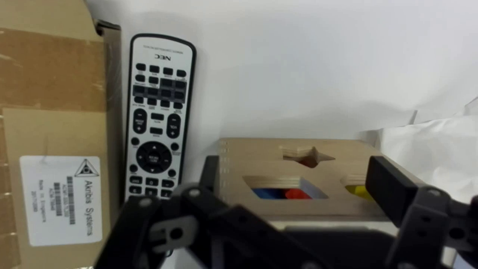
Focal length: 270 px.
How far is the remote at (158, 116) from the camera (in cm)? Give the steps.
Real size: about 4.7 cm
Opposite edges: (127, 115), (188, 118)
Size in the image = sqrt((188 - 127)^2 + (118 - 115)^2) = 61 px
Depth = focal length * real size / size in the image = 270 * 4.7 / 61 = 20.8 cm
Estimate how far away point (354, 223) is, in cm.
13.8
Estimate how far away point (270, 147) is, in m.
0.23
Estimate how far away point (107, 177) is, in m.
0.21
